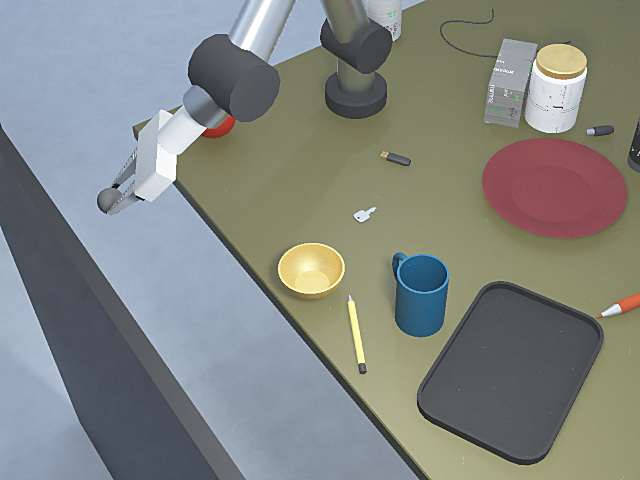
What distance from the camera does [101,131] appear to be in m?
2.74

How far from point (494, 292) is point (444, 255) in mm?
100

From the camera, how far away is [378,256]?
4.657 ft

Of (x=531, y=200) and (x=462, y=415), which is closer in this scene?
(x=462, y=415)

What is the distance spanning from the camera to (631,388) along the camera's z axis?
4.107ft

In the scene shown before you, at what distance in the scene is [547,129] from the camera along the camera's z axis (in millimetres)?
1582

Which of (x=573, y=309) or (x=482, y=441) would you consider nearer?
(x=482, y=441)

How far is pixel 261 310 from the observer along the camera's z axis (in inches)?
89.82

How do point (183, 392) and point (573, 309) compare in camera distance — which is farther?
point (573, 309)

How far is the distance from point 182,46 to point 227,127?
4.987 ft

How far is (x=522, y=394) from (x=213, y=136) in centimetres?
67.2

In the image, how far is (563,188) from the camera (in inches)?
59.07

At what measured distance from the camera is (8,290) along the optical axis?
234.4 centimetres

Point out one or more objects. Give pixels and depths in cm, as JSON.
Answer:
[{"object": "pen", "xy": [356, 336], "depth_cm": 130.8}, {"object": "mug", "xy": [416, 305], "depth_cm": 126.6}]

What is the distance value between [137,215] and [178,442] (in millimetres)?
1584

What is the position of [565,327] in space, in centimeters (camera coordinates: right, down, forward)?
(34.3, 12.2, 131.8)

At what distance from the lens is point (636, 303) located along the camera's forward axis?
1.33 meters

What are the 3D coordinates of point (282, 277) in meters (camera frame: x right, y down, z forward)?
(-0.054, 0.054, 1.359)
